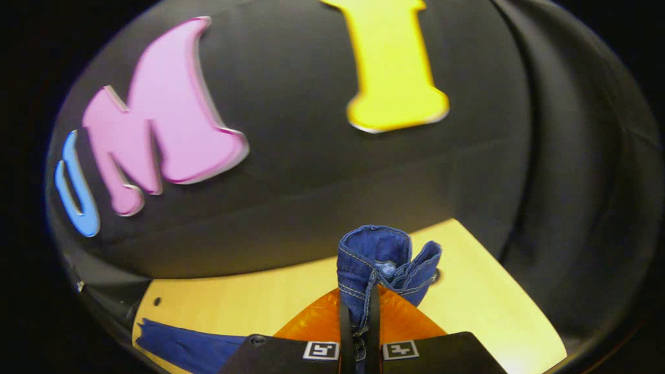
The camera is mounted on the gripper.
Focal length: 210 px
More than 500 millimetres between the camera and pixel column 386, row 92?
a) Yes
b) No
b
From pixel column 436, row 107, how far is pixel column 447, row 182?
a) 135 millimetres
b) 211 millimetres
b
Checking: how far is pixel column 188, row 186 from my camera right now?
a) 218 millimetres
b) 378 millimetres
b
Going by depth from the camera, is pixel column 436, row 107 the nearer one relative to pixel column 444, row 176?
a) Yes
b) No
a
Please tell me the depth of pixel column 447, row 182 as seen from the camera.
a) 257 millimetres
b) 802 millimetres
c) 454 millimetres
c
